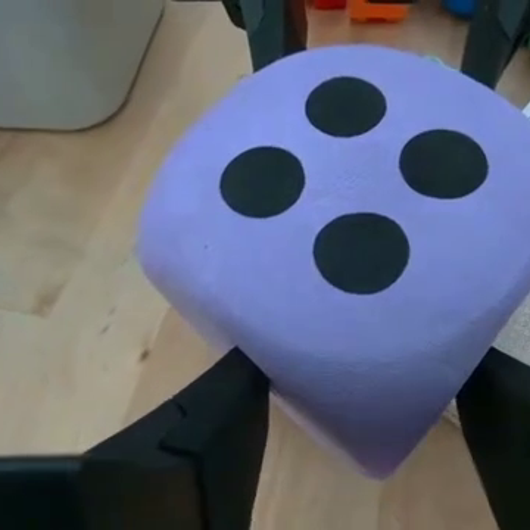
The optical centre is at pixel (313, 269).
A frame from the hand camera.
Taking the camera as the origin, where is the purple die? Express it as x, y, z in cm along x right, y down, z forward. (0.8, -0.9, 8.0)
